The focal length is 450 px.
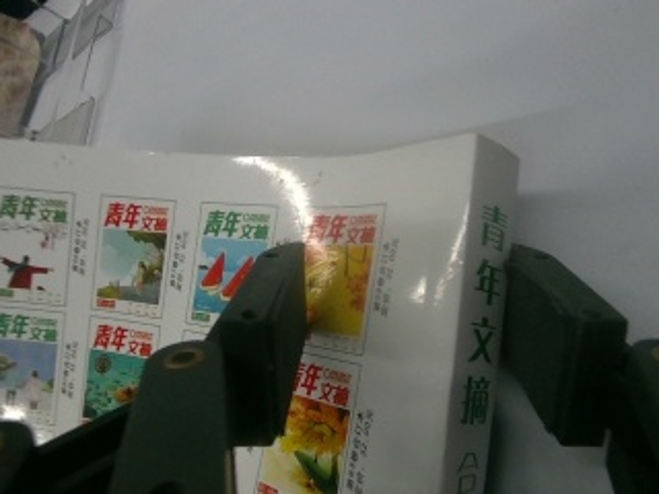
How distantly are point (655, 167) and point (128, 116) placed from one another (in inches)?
9.87

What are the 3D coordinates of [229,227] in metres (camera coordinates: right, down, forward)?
(-0.026, -0.005, 0.120)

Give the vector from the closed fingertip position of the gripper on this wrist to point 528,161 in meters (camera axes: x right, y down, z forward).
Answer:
(0.035, -0.029, 0.003)

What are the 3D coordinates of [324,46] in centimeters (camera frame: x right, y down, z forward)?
(-0.2, -7.8, 17.4)

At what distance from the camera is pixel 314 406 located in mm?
108

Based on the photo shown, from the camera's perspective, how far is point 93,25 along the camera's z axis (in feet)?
1.049

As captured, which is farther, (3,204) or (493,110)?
(3,204)

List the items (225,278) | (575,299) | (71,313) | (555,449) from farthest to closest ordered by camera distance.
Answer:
(71,313) → (225,278) → (555,449) → (575,299)

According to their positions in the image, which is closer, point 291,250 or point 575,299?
point 575,299

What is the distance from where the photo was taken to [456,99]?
0.433 feet

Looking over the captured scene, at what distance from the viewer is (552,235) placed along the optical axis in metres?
0.106

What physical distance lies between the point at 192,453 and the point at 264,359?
0.023m

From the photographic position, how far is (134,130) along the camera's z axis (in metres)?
0.248

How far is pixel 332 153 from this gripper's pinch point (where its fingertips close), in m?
0.062

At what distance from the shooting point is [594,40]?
0.365 feet

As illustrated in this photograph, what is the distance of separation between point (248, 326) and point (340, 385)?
0.038m

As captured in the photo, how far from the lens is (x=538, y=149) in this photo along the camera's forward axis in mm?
113

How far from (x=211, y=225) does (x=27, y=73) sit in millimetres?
328

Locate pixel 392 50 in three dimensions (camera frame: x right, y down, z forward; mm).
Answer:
(22, -67, 152)

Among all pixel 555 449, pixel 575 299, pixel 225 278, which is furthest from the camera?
pixel 225 278

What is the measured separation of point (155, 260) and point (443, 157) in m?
0.100

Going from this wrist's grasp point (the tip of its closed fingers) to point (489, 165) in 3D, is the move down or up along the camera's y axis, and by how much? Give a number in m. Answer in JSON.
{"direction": "up", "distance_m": 0.022}

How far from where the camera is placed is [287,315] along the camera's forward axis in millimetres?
80

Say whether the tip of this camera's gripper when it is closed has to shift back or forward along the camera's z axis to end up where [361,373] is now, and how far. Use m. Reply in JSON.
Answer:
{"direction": "back", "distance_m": 0.023}

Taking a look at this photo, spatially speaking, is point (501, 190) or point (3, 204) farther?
point (3, 204)

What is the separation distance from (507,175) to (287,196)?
50mm

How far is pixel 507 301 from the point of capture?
0.279 ft
